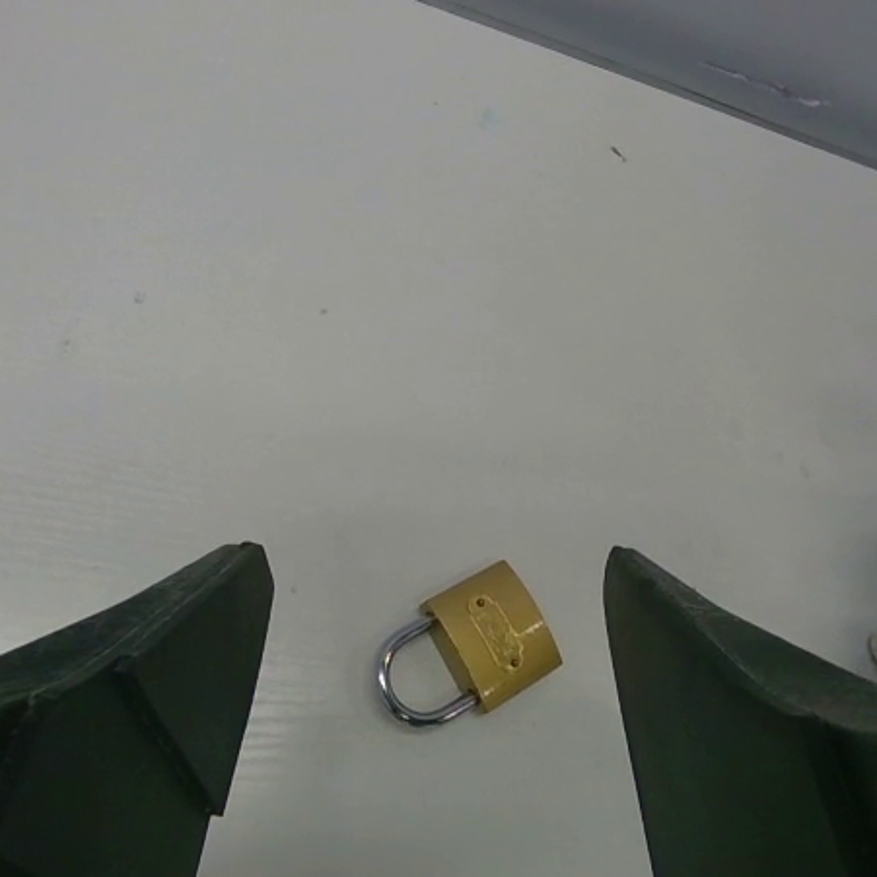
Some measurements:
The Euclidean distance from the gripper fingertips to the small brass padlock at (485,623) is 0.15 m.
